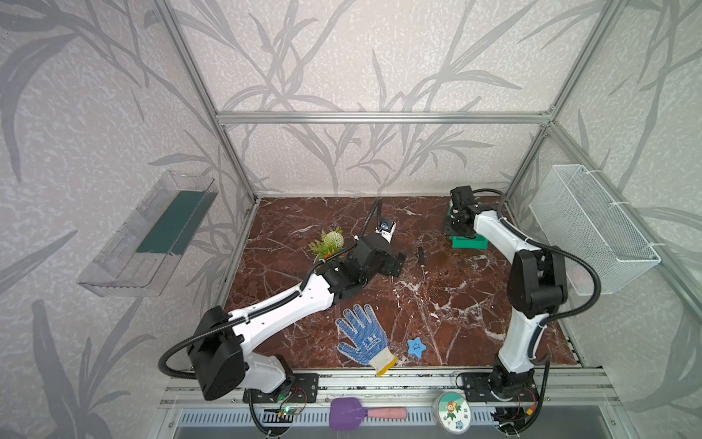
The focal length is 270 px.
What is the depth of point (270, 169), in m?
1.161
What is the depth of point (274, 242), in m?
1.078
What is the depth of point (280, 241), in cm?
107.6
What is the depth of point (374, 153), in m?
1.112
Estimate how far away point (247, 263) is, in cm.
101.8
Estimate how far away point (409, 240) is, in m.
1.081
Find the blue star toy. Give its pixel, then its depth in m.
(416, 347), 0.811 m
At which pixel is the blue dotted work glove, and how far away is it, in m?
(372, 349), 0.817 m
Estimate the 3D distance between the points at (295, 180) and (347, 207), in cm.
26.8
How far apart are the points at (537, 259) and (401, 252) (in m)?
0.302
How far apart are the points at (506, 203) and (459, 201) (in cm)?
58.3
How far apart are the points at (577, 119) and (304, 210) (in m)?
1.055
